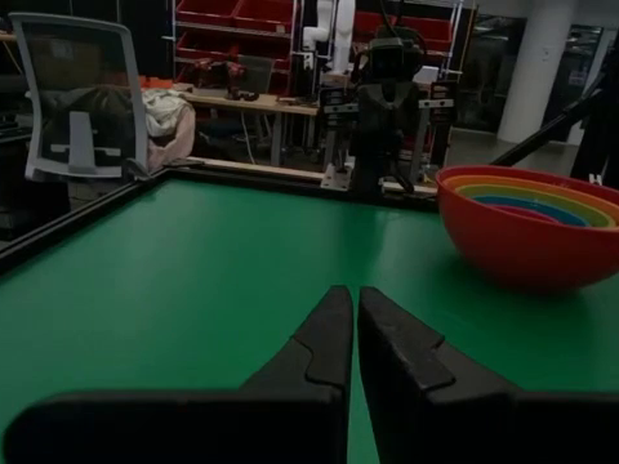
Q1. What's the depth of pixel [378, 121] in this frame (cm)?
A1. 53.8

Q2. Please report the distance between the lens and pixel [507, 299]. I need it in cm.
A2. 46.7

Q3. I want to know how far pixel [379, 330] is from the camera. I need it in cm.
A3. 7.9

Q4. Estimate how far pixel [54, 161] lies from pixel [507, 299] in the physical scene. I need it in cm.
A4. 202.3

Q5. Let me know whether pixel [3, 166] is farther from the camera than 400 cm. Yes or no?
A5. no

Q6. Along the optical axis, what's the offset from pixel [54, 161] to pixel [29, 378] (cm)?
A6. -159.9

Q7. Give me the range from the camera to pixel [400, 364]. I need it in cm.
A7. 6.8

